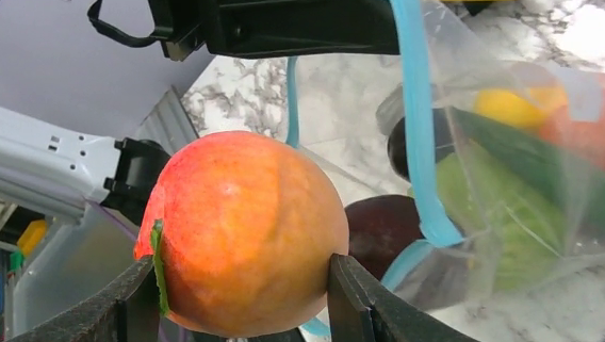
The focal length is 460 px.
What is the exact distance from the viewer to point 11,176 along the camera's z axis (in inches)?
28.69

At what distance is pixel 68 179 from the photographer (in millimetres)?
472

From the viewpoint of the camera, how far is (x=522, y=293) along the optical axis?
1.124ft

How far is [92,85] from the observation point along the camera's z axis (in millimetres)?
733

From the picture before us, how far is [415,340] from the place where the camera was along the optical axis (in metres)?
0.078

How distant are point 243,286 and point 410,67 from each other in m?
0.111

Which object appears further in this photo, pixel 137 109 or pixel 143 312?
pixel 137 109

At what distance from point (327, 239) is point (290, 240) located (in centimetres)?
1.6

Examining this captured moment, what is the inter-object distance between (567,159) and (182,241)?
0.205 meters

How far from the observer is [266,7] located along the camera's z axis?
0.666 feet

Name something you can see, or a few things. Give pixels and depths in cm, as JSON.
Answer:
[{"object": "zipper", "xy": [417, 108], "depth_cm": 18.5}, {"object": "peach", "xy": [241, 234], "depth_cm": 12.5}]

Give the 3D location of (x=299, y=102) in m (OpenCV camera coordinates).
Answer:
(-0.005, -0.084, 0.584)

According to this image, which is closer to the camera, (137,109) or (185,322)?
(185,322)

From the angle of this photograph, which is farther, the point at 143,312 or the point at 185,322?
the point at 185,322

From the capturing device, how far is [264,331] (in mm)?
137

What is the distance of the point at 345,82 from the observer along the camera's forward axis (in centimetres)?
54.3

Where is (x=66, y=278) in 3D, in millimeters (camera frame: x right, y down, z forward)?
(-422, 191, 782)

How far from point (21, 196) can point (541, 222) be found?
2.525 ft
